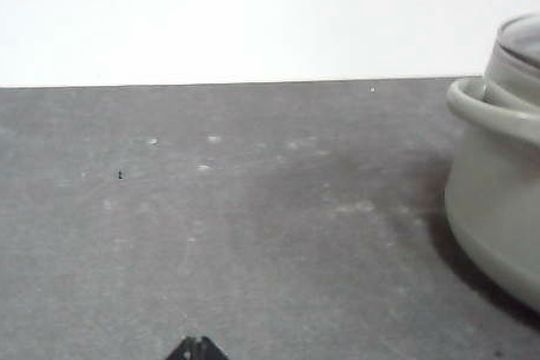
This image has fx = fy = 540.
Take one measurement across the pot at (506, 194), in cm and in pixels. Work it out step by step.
True span ≈ 16.8 cm
Edge pixels: (506, 23), (506, 290)
Span in the image = 290 - 23 = 267 px
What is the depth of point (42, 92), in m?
0.709
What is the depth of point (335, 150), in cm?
53.5
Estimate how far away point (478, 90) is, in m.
0.317
